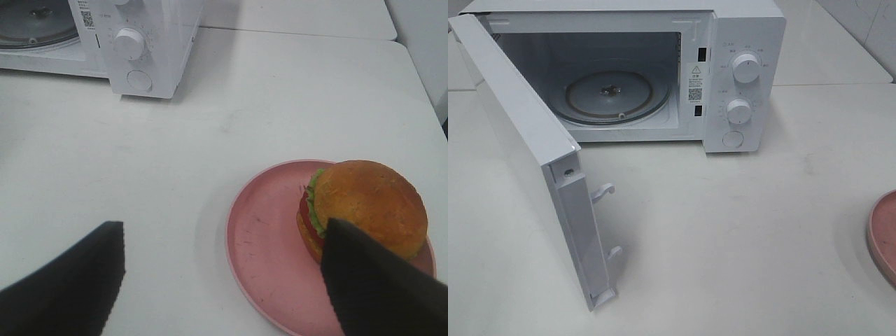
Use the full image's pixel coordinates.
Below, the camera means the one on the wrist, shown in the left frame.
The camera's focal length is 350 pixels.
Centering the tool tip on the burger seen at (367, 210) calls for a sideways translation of 12.7cm to the right.
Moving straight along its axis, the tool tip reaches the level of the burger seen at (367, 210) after 16.3cm.
